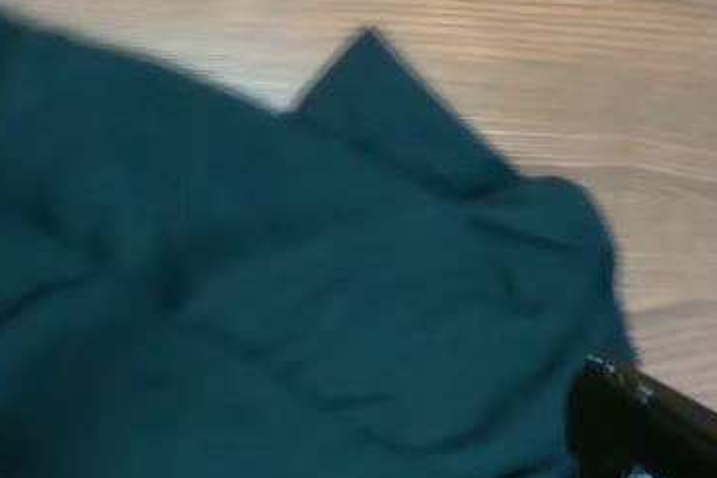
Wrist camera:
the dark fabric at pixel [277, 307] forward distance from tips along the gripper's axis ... 22.5 cm.
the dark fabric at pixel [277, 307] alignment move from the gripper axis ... 0.3 cm to the right, 17.5 cm down.
